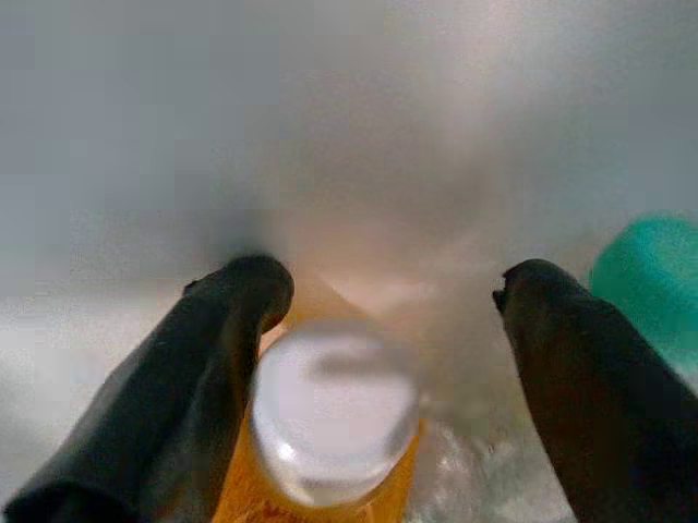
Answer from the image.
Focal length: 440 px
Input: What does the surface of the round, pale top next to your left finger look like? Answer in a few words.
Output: Smooth and slightly shiny
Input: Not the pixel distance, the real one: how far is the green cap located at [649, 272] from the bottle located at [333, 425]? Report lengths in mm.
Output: 70mm
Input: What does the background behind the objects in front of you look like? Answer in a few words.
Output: A plain, blurry greyish surface
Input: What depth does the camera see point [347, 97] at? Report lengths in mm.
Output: 78mm
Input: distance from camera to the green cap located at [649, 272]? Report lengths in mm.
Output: 89mm
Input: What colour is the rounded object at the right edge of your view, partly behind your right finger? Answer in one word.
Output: Green
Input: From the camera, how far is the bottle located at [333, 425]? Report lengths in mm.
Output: 75mm
